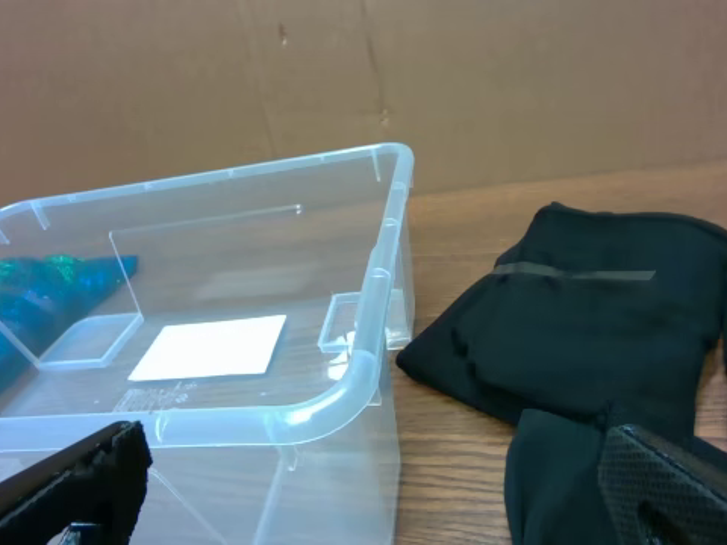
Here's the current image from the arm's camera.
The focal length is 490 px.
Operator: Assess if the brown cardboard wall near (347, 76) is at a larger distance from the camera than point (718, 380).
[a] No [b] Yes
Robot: [b] Yes
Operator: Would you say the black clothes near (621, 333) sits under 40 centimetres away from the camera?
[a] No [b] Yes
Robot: [b] Yes
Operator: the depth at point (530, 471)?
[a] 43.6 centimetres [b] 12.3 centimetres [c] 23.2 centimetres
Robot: [c] 23.2 centimetres
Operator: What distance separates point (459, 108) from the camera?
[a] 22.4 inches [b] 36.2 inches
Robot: [a] 22.4 inches
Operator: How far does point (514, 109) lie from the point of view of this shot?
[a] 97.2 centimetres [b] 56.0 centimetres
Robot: [b] 56.0 centimetres
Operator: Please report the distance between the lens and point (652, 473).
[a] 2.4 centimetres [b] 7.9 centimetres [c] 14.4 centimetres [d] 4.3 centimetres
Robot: [b] 7.9 centimetres
